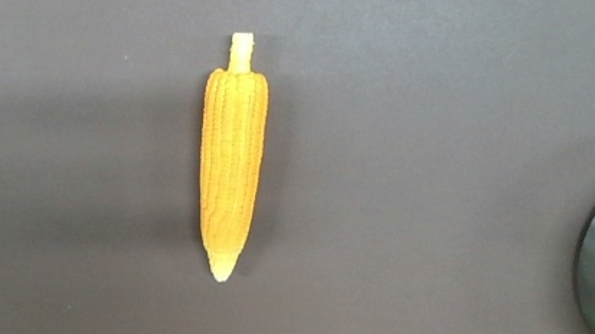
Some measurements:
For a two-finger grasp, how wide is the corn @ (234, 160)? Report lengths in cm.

5.0 cm

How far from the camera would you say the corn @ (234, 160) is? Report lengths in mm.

442 mm

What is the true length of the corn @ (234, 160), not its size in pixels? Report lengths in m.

0.211 m

